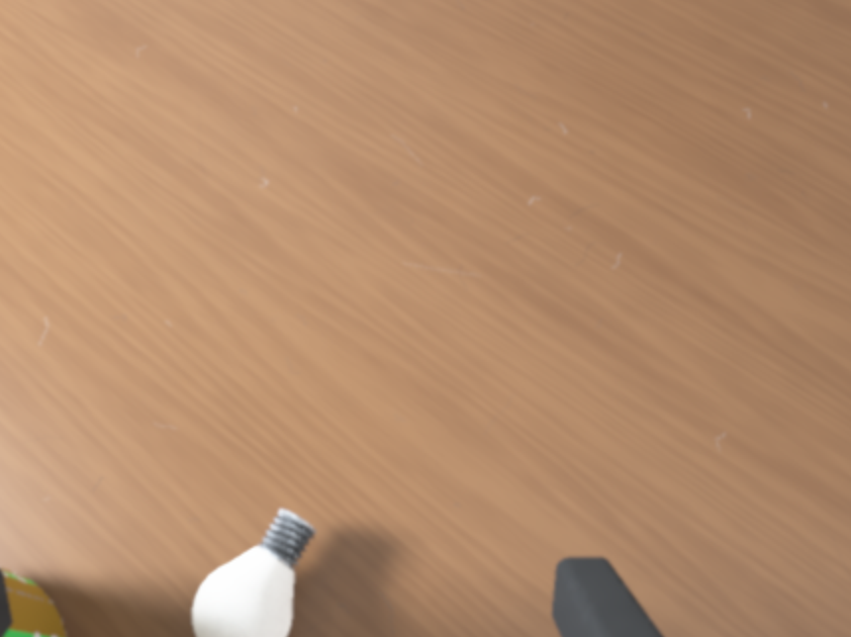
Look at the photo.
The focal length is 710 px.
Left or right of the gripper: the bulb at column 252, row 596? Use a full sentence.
From the hand's current position, the bulb at column 252, row 596 is to the left.
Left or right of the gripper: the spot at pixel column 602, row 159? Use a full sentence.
From the hand's current position, the spot at pixel column 602, row 159 is to the right.
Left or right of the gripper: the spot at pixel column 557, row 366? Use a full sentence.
From the hand's current position, the spot at pixel column 557, row 366 is to the right.
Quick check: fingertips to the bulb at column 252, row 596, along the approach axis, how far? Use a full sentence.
Measured along the approach axis, the fingertips are short of the bulb at column 252, row 596 by 5.3 cm.
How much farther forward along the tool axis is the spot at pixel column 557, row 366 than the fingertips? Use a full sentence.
The spot at pixel column 557, row 366 lies ahead of the gripper tips, along the gripper axis, by 11.8 cm.
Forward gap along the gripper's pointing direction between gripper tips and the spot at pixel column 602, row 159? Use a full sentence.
Along the tool axis, the spot at pixel column 602, row 159 sits beyond the tool tip by 17.3 cm.
